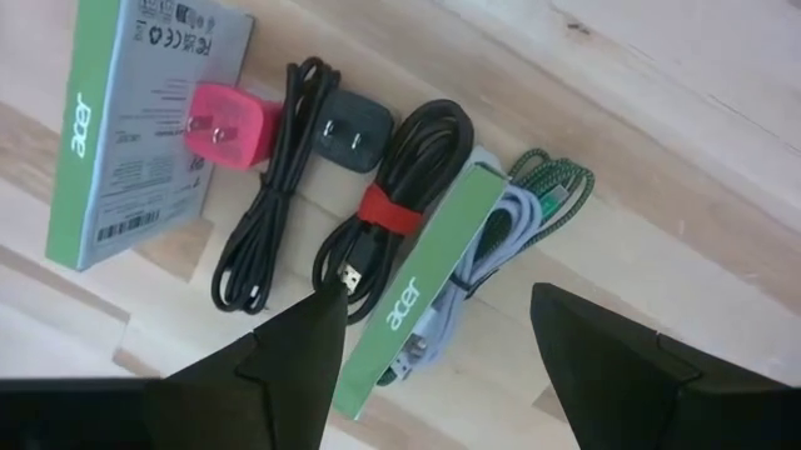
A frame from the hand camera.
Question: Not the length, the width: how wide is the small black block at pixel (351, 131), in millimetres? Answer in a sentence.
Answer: The physical width of the small black block at pixel (351, 131) comes out to 31 millimetres.

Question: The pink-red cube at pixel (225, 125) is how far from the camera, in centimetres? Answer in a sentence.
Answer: From where the picture was taken, the pink-red cube at pixel (225, 125) is about 18.6 centimetres away.

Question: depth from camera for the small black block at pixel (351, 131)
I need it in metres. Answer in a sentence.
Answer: The range from the camera to the small black block at pixel (351, 131) is 0.182 metres.

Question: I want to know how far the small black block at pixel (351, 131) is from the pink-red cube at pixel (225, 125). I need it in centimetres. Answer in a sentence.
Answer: The small black block at pixel (351, 131) and the pink-red cube at pixel (225, 125) sit about 5.8 centimetres from each other.

